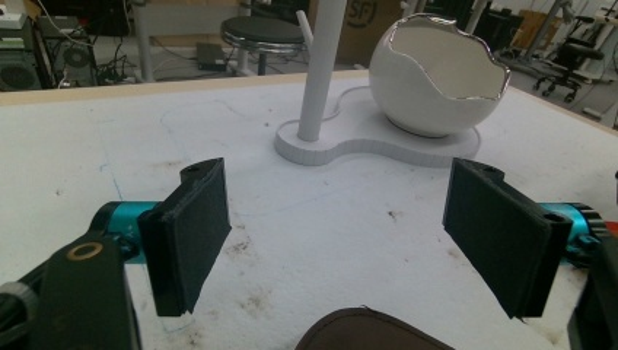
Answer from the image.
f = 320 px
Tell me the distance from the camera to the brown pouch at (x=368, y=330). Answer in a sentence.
The camera is 0.134 metres from the brown pouch at (x=368, y=330).
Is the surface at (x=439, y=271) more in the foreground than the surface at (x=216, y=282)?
no
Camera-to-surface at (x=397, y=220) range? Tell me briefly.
Looks like 0.243 metres.
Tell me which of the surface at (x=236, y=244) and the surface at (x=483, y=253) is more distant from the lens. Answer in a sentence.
The surface at (x=236, y=244) is deeper.
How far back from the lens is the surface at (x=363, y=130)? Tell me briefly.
Somewhere near 0.324 metres.
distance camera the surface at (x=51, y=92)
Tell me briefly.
0.309 metres or so.
